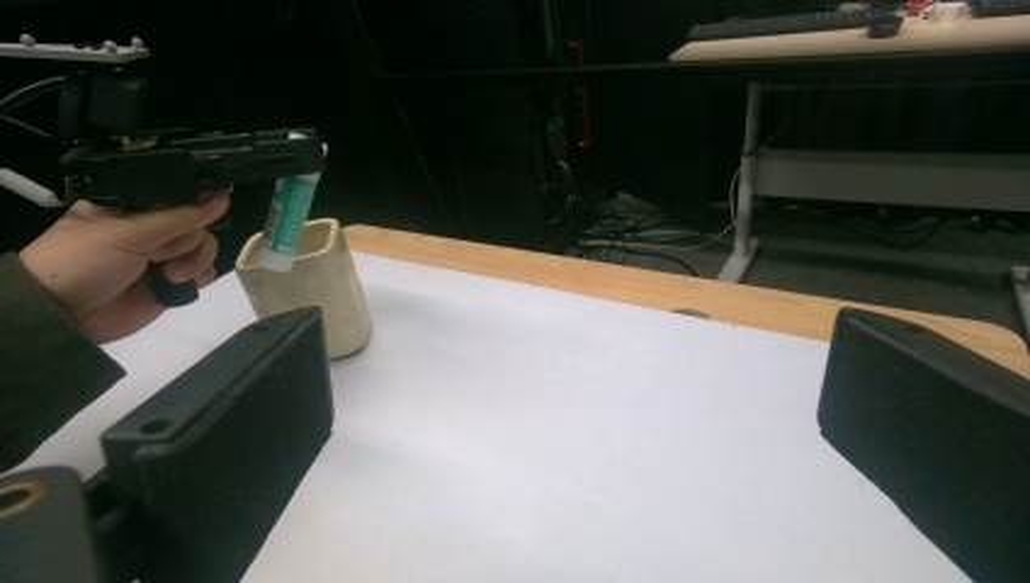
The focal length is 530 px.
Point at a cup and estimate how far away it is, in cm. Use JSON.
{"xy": [319, 285], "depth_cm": 43.9}
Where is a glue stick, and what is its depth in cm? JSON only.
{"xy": [295, 188], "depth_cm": 36.7}
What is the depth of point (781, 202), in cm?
203.2
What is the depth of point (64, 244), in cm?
30.0
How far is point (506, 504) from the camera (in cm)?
32.5
